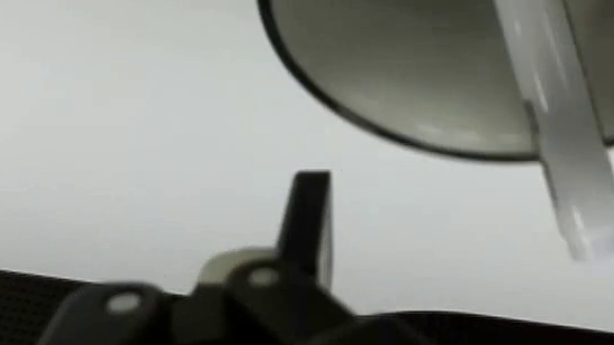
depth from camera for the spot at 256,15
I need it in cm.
The depth is 30.4 centimeters.
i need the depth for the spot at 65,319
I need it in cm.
11.3 centimeters or so.
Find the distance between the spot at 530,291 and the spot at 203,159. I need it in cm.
18.7 centimeters
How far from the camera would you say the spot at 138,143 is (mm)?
Its depth is about 397 millimeters.
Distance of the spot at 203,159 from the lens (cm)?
Depth: 39.6 centimeters.
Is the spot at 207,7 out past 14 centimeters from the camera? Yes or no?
yes
